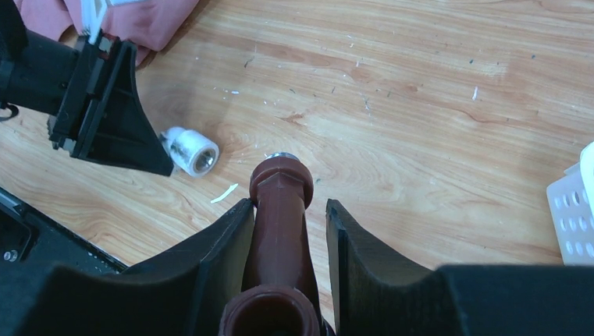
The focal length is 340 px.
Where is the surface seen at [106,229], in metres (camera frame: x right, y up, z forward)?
(-0.210, -0.068, 0.374)

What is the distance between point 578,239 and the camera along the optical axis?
0.197 metres

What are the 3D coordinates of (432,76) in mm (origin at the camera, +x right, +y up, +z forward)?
(118, 80, 288)

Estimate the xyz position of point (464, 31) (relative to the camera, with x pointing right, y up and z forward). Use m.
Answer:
(0.146, 0.119, 0.286)

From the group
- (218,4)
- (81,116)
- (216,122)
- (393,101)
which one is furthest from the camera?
(218,4)

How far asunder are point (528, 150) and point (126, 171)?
0.391 m

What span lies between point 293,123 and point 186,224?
14.9 centimetres

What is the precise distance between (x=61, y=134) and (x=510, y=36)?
0.362 m

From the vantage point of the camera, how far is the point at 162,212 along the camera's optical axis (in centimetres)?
35.3

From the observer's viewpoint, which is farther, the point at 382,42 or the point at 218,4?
the point at 218,4

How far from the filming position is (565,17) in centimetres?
26.1

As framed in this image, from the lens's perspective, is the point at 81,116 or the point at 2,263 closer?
the point at 81,116

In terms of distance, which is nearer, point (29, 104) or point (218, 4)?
point (29, 104)

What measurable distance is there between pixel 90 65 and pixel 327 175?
20.5cm

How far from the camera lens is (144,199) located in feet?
1.193

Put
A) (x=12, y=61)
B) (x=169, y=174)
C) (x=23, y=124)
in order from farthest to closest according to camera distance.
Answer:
(x=23, y=124) > (x=169, y=174) > (x=12, y=61)

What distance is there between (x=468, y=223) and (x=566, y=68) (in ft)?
0.473

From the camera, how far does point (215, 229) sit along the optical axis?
10.8 centimetres

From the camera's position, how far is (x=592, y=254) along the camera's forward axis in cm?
18.8

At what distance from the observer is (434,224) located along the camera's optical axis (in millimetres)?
265

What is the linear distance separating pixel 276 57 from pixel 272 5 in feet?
0.210

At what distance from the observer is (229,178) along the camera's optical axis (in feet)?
1.097

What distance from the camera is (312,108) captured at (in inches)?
12.57
